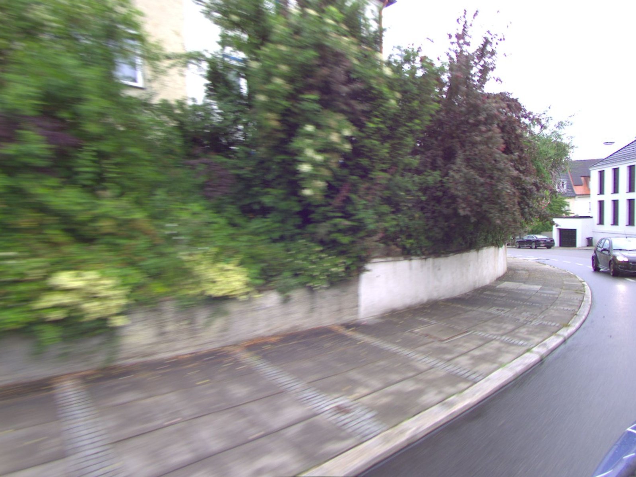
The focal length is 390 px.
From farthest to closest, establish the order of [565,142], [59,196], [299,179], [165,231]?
[565,142] > [299,179] > [165,231] > [59,196]

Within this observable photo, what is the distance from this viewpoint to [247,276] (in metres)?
4.85

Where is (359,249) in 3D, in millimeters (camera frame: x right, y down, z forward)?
(619, 159, 5866)

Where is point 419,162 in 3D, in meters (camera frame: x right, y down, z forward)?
(2.07, -1.48, 7.97)

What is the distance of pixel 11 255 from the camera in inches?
134

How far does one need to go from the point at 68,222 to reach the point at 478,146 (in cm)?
611

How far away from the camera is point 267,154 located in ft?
18.0

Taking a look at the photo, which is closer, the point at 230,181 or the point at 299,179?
the point at 299,179

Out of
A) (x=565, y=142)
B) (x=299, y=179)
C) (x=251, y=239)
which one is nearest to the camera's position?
(x=299, y=179)

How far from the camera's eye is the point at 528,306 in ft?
25.9

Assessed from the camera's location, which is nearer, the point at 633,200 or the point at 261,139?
the point at 261,139

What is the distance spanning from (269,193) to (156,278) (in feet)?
9.24

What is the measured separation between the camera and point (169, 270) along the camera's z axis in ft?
14.5

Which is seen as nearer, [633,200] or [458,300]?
[458,300]

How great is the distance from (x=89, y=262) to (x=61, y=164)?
1868mm

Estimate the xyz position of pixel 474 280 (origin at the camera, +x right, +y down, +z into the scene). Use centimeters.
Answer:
(394, 103, 988)

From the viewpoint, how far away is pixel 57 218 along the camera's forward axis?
3924mm

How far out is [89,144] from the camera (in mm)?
4716

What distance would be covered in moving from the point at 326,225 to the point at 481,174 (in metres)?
3.25

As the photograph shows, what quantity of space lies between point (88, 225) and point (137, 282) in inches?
29.1

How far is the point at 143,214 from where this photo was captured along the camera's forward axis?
15.2 ft

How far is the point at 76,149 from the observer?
176 inches

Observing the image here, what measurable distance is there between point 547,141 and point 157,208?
32.3 ft
